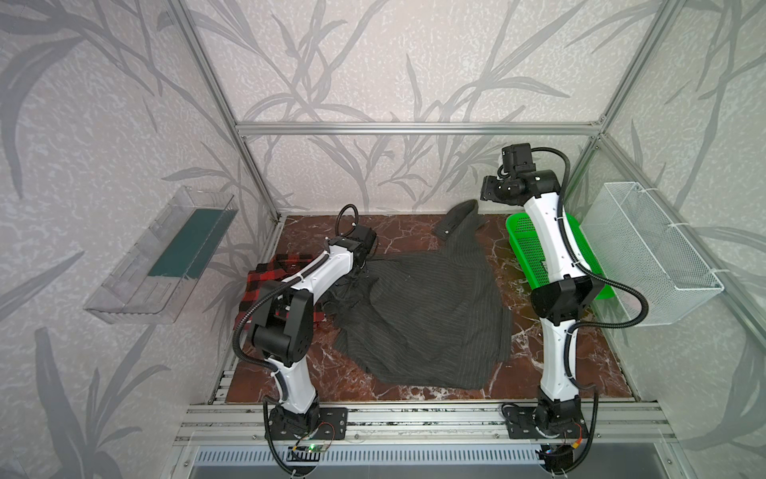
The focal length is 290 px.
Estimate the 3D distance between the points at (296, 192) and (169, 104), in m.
0.517
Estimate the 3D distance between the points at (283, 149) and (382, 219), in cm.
45.4
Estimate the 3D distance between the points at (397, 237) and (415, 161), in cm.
30.1
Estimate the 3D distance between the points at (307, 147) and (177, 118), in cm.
38.1
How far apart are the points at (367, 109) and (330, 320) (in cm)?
69.0
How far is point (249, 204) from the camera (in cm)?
111.5
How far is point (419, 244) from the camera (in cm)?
115.0
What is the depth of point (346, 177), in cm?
115.3
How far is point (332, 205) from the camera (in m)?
1.256
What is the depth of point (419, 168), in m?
1.128
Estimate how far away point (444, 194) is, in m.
1.230
